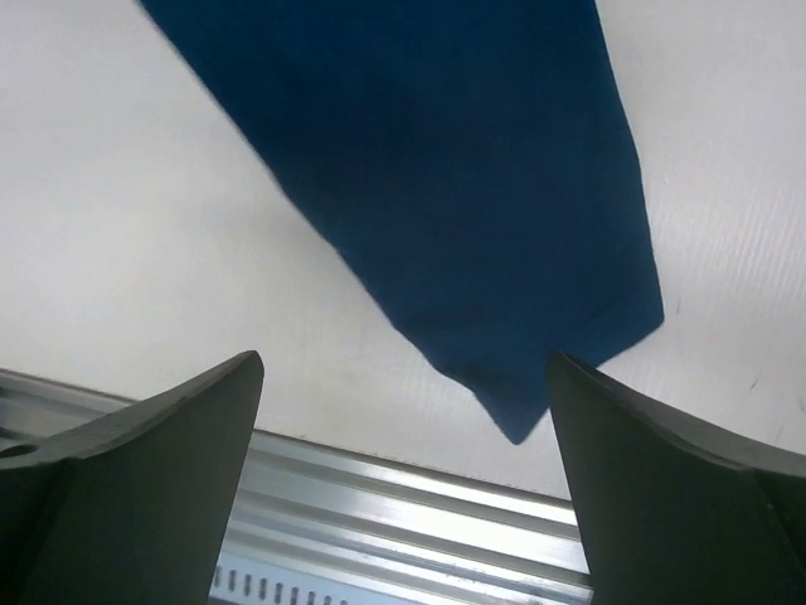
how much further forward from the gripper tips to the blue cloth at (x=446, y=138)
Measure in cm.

14 cm

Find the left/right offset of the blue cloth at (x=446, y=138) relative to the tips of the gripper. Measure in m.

right: 0.02 m

